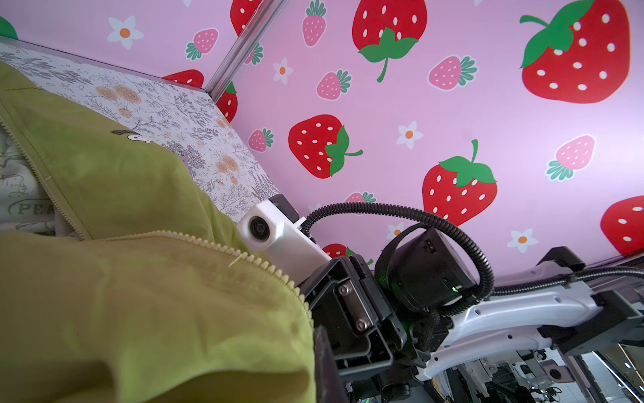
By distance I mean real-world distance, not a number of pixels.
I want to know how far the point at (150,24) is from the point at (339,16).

16.8 inches

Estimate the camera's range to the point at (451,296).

7.1 inches

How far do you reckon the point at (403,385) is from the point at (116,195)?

19.9 inches

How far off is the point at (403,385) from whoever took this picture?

15.3 inches

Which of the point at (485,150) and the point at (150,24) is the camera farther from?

The point at (485,150)

